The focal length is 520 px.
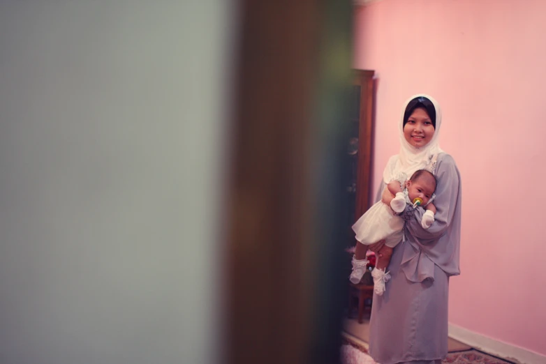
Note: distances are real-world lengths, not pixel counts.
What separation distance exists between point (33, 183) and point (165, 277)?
73mm

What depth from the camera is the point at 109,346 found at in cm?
24

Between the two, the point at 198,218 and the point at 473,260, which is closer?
the point at 198,218

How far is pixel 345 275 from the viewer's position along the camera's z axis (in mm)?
274

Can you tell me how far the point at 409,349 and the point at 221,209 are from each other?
2.14 metres

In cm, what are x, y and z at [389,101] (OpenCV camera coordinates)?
(99, -68, 441)

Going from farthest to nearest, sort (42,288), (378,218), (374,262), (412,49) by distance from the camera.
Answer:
1. (412,49)
2. (374,262)
3. (378,218)
4. (42,288)

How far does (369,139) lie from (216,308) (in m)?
4.38

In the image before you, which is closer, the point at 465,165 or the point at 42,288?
the point at 42,288

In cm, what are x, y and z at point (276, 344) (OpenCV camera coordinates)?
(0, 8, 26)

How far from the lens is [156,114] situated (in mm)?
243

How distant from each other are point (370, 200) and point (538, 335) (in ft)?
5.99

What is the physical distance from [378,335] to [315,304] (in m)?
2.18

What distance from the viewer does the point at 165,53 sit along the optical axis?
244 mm

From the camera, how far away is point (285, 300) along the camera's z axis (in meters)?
0.26

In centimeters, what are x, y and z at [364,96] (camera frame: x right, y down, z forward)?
(76, -72, 435)

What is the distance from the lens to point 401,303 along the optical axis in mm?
2225

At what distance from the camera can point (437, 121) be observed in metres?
2.25

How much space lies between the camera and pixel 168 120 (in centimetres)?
24

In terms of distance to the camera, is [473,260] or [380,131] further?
[380,131]

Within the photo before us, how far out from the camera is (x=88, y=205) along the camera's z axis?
0.77 ft

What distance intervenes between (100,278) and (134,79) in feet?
0.30

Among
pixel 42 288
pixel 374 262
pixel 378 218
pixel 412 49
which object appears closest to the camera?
pixel 42 288
